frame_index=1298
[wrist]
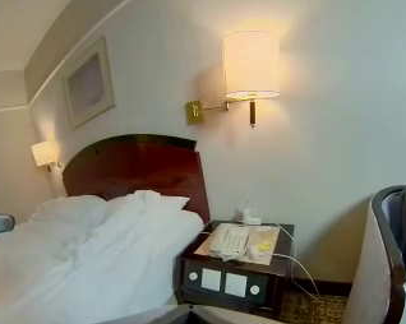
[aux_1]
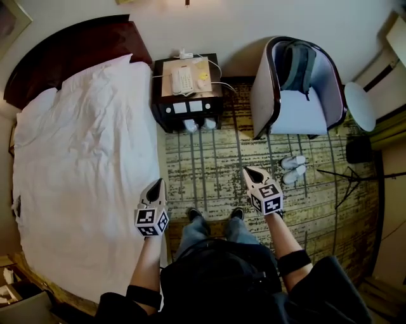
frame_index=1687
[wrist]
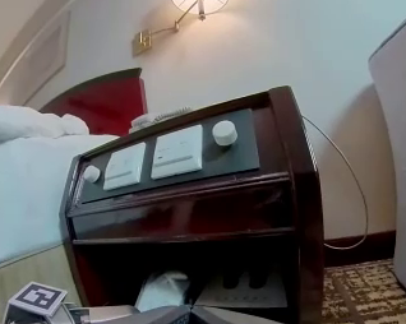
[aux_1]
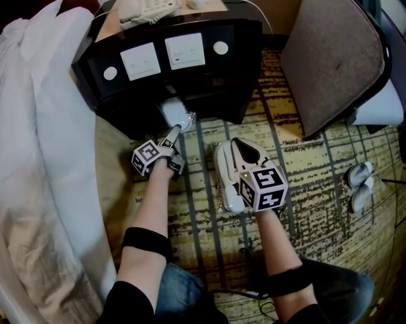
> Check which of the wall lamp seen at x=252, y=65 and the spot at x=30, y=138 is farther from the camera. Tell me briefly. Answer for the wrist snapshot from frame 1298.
The spot at x=30, y=138 is the farther one.
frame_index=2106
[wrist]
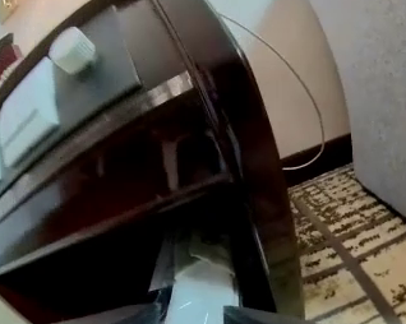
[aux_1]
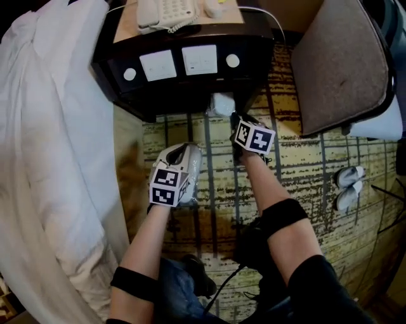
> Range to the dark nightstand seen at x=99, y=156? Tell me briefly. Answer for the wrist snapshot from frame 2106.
Estimated at 13.6 cm.
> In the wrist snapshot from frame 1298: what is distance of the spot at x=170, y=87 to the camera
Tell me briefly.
Around 123.0 cm.
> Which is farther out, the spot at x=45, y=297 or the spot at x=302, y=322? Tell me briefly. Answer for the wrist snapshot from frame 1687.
Probably the spot at x=302, y=322.
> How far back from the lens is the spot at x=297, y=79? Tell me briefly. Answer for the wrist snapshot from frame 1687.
Looks like 73.1 cm.
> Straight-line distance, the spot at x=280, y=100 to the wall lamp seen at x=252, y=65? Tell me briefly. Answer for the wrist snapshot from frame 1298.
approx 26.5 cm
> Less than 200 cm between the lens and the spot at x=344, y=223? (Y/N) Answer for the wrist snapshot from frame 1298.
Y
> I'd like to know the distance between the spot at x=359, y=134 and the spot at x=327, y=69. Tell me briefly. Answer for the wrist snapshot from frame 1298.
Looks like 33.7 cm.
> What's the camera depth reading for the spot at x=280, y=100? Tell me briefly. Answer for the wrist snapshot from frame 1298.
Maybe 96.6 cm.
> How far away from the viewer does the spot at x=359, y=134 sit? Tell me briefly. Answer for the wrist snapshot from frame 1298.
I'd say 81.4 cm.
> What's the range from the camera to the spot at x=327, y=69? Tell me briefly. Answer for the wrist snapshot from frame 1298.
Estimated at 84.3 cm.
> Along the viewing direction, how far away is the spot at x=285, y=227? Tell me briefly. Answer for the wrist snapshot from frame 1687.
Approximately 22.6 cm.
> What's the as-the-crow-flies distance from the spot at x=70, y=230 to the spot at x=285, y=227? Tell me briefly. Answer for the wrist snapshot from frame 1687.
Close to 42.8 cm.
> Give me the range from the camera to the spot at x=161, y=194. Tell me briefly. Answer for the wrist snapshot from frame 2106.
Close to 14.3 cm.
